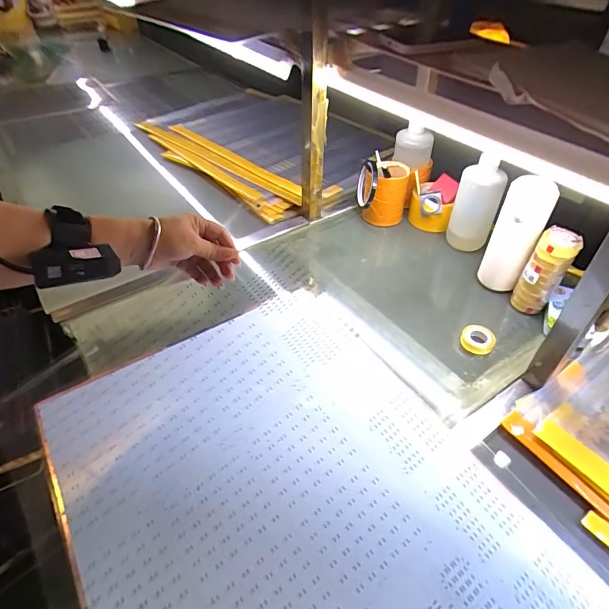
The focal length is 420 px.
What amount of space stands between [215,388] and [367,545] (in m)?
0.231

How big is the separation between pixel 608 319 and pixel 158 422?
0.709 meters

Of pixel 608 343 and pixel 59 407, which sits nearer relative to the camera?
pixel 59 407

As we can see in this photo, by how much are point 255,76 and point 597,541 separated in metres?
1.032

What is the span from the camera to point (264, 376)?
0.492 m

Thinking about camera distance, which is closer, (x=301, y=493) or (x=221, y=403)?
(x=301, y=493)

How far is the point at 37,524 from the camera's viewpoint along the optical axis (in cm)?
84.0

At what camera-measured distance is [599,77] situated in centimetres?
129.2

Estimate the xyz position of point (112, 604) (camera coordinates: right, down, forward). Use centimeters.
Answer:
(-17.5, 27.4, 38.2)

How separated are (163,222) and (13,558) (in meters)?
0.842

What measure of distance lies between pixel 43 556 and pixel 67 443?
603mm

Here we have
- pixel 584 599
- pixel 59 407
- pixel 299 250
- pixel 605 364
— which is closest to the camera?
pixel 584 599

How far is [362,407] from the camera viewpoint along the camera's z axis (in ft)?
1.535

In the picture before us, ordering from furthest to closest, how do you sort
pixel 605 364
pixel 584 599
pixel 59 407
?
pixel 605 364 > pixel 59 407 > pixel 584 599

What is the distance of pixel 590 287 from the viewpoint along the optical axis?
44.3 centimetres

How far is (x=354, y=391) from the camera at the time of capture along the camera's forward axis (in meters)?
0.474

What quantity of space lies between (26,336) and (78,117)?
1.814 feet

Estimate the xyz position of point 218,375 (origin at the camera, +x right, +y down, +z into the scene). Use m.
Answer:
(-0.102, 0.084, 0.497)

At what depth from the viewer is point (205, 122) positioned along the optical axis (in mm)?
1063

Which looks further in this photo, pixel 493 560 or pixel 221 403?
pixel 221 403

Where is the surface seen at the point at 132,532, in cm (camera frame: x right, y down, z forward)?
(-17.2, 22.9, 42.1)

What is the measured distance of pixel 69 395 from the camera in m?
0.515

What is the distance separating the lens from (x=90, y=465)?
46.1cm
